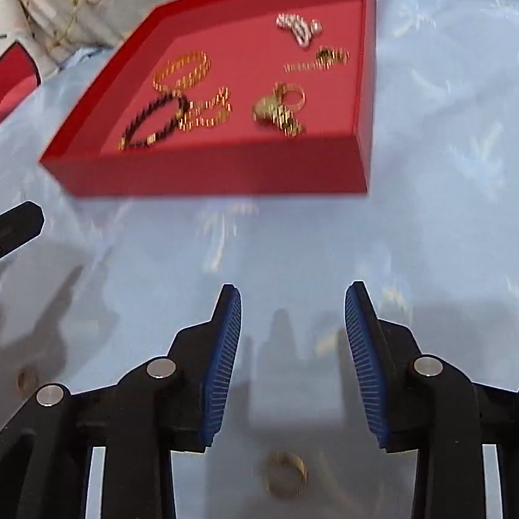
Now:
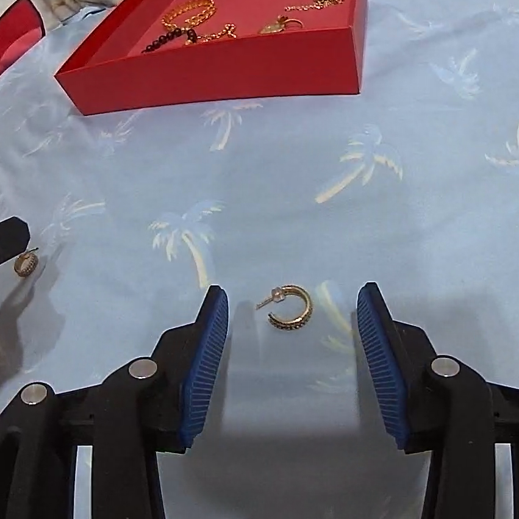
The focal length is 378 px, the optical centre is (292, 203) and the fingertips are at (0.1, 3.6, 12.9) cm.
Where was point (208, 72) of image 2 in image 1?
[201, 169]
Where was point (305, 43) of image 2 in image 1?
[304, 148]
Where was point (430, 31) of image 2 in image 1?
[449, 97]
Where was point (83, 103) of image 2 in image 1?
[72, 187]
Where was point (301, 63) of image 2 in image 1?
[300, 168]
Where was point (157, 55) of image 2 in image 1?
[142, 155]
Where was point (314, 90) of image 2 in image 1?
[319, 190]
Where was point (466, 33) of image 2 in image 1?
[489, 100]
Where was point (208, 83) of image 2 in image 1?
[201, 179]
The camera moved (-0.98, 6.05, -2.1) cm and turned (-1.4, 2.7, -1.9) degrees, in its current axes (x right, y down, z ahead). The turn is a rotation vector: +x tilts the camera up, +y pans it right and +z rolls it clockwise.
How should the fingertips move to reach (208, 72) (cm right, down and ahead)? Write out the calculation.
In image 1: (201, 169)
Lens distortion: too large to triangulate
Depth ≈ 23.2 cm
Right of the camera ≈ -5.4 cm
Down from the camera ≈ -8.5 cm
Offset = (right, down, depth) - fingertips = (-5.4, -8.5, 23.2) - (0.1, 3.6, 12.9) = (-5.5, -12.1, 10.3) cm
Is that point where the fingertips would close? no
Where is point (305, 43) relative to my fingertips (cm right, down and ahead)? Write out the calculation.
In image 1: (304, 148)
Lens distortion: too large to triangulate
Depth ≈ 20.3 cm
Right of the camera ≈ 0.7 cm
Down from the camera ≈ -9.2 cm
Offset = (right, down, depth) - fingertips = (0.7, -9.2, 20.3) - (0.1, 3.6, 12.9) = (0.6, -12.8, 7.4) cm
Is that point where the fingertips would close? no
